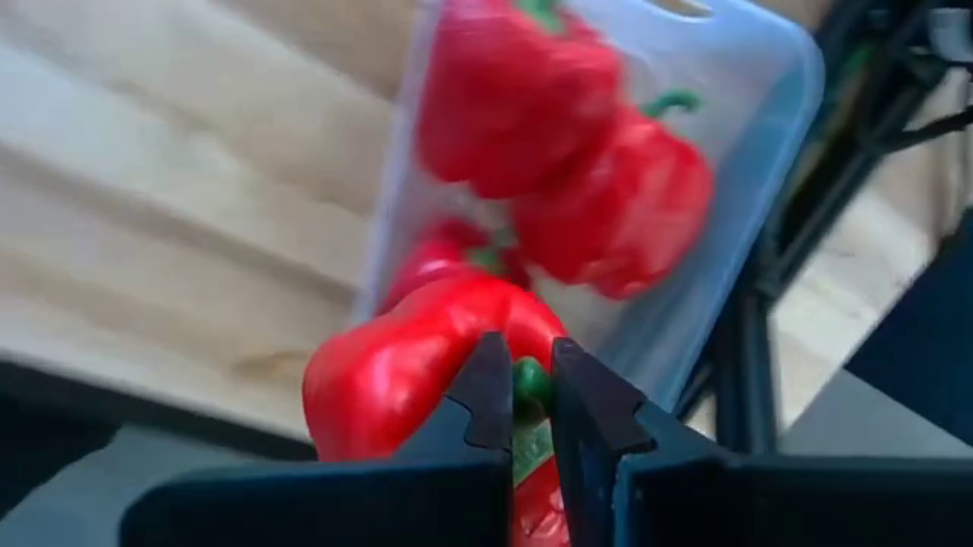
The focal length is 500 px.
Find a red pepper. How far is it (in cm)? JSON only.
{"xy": [522, 91], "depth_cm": 15.4}
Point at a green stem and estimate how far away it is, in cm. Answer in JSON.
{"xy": [684, 99], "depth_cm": 24.9}
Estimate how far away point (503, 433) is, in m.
0.064
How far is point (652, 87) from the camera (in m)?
0.243
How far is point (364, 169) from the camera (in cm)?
22.7
